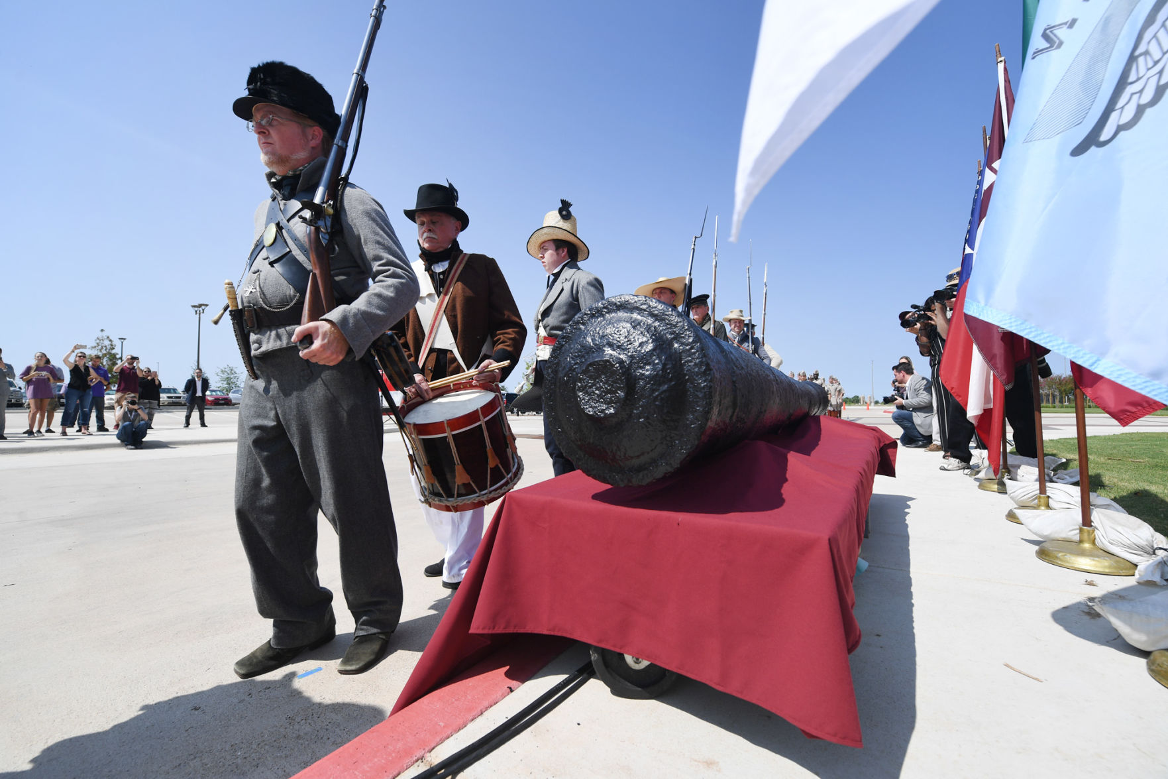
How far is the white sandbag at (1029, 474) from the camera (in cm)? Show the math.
Opposite edges: (1011, 474), (1052, 474)
Actual span ≈ 30.1 cm
Apparent span = 1052 - 1011 = 41 px
Focal length ≈ 550 px
Distance = focal length * actual span / apparent span = 550 * 30.1 / 41 = 403.8 cm
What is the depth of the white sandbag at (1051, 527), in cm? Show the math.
Opposite edges: (1014, 512), (1080, 512)
Actual span ≈ 35.4 cm
Apparent span = 1080 - 1014 = 66 px
Distance = focal length * actual span / apparent span = 550 * 35.4 / 66 = 295.0 cm
